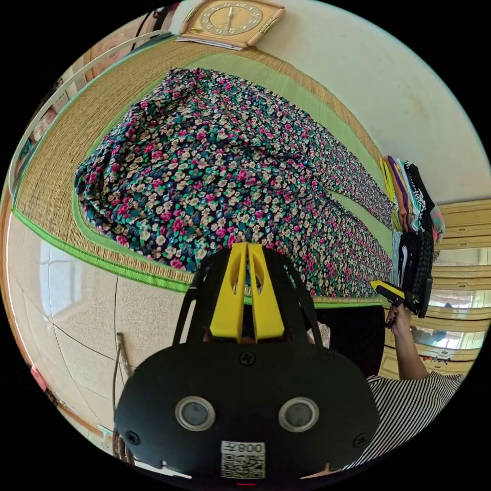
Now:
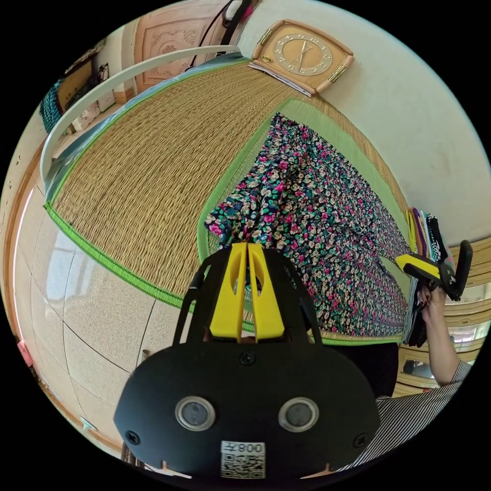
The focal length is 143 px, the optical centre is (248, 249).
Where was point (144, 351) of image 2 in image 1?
[120, 337]
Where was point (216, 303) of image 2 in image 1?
on the gripper
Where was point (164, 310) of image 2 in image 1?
[127, 291]
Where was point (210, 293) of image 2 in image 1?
on the gripper
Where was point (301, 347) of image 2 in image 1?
on the gripper
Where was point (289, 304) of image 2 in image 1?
on the gripper
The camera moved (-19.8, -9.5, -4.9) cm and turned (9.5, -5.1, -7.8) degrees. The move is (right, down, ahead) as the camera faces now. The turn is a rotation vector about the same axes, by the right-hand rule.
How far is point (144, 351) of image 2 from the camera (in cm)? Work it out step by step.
Match in image 1: (120, 337)
Lens distortion: too large to triangulate
Estimated depth ≈ 61.3 cm
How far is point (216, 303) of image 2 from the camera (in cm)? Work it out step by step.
Match in image 1: it moves with the camera, so can't triangulate
Estimated depth ≈ 7.4 cm
